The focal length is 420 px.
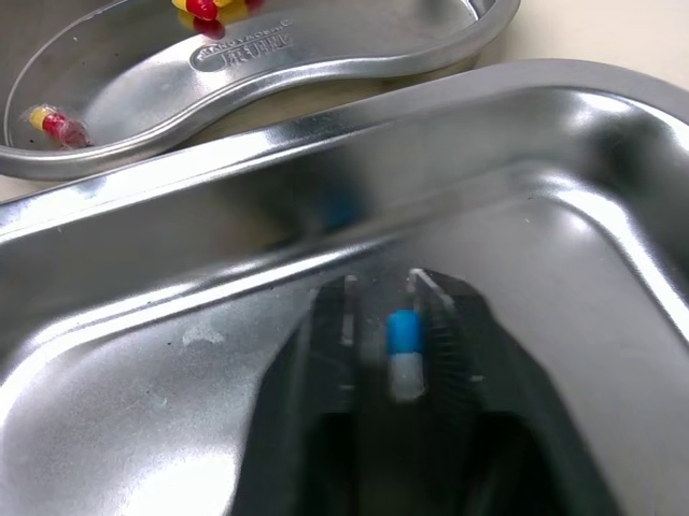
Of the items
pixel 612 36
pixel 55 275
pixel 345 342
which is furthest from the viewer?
pixel 612 36

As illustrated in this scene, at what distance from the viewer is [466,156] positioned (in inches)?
4.38

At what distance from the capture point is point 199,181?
0.094m

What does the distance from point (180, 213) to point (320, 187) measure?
33mm

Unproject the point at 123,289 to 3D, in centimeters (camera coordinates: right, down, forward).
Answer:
(-5.4, 0.7, 10.2)

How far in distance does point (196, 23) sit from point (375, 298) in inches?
5.15

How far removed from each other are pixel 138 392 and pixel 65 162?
57 mm

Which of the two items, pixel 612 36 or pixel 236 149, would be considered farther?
pixel 612 36

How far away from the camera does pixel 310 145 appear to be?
0.097m

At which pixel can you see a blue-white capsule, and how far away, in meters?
[405,350], 0.088 meters

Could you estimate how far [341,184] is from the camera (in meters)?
0.105

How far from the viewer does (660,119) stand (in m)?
0.098

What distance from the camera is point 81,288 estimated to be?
9.8 centimetres

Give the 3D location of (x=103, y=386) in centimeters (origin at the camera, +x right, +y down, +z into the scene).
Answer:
(-5.5, 2.9, 9.5)

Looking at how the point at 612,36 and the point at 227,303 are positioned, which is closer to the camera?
the point at 227,303

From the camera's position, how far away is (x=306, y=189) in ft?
0.336

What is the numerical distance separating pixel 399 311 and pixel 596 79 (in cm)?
7.7

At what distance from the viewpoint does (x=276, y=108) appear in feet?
0.377
